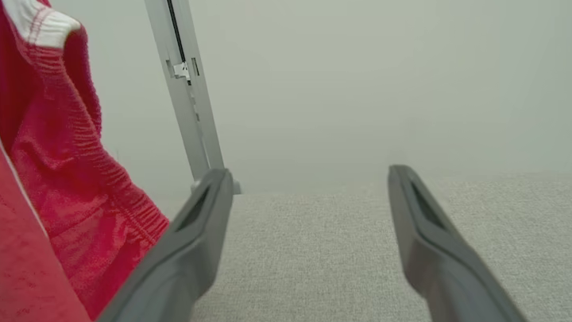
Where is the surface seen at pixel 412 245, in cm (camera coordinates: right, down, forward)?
(2.8, 1.8, 8.5)

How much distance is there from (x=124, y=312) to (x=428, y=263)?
5.9 cm

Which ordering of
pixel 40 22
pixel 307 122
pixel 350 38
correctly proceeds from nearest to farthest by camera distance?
pixel 40 22, pixel 350 38, pixel 307 122

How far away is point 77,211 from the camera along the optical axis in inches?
9.22

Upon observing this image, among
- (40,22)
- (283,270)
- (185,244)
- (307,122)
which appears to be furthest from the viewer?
(307,122)

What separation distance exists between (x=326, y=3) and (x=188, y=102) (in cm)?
33.4

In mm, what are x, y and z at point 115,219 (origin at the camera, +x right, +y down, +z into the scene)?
(-107, 37, 248)

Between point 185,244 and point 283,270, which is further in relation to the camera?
point 283,270

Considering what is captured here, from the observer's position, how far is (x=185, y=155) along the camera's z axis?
846 millimetres

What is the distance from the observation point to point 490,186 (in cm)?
45.1

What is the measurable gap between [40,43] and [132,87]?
0.64 metres

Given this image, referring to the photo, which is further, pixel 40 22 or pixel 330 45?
pixel 330 45

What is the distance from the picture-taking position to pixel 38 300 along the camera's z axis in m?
0.19

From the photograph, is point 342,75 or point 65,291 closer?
point 65,291

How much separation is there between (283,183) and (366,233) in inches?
18.41

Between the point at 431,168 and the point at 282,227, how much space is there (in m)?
0.51

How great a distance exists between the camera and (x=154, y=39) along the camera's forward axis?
74.9 cm

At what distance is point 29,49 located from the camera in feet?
0.61

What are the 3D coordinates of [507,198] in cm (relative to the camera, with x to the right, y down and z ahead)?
(24.3, 4.1, 42.1)

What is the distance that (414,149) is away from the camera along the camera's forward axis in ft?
2.64

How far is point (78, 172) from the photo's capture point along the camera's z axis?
0.23 meters

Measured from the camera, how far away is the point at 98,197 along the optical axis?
24.3 cm

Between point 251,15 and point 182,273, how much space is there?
2.303 feet
